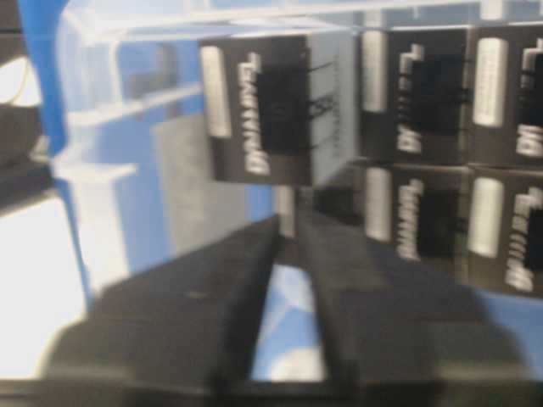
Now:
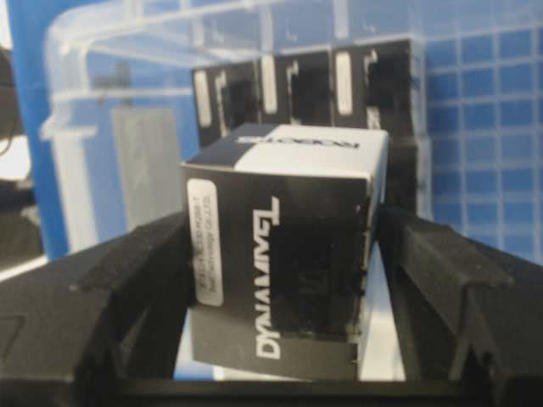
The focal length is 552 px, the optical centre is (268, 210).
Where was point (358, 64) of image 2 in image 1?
[514, 57]
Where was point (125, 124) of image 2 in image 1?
[173, 141]
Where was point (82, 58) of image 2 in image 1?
[112, 56]
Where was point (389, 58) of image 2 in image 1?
out of view
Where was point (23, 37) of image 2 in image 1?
out of view
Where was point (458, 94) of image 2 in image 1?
out of view
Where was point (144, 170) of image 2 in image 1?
[198, 198]
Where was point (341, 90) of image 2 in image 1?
[482, 91]
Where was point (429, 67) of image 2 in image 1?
out of view
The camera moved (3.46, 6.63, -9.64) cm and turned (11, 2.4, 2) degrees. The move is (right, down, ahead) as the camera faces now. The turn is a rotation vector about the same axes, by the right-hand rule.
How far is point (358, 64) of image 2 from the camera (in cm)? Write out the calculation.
In image 1: (514, 57)
Lens distortion: small
Corrected for the turn = (514, 57) rotated by (-11, -2.4, -2) degrees = (476, 161)
Shift in x = 476 - 358 = 118 px
Pixels from centre = 476 - 268 = 208 px
Depth = (focal length · move right - pixels from centre · move ahead) / shift = (552 · 3.46 - 208 · (-9.64)) / 118 = (1909.92 - (-2005.12)) / 118 = 3915.04 / 118 = 33.2 cm
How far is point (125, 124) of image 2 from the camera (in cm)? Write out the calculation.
In image 1: (173, 141)
Lens distortion: small
Corrected for the turn = (173, 141) rotated by (-11, -2.4, -2) degrees = (149, 251)
Shift in y = 251 - 124 = 127 px
Pixels from centre = 251 - 210 = 41 px
Depth = (focal length · move down - pixels from centre · move ahead) / shift = (552 · 6.63 - 41 · (-9.64)) / 127 = (3659.76 - (-395.24)) / 127 = 4055 / 127 = 31.9 cm
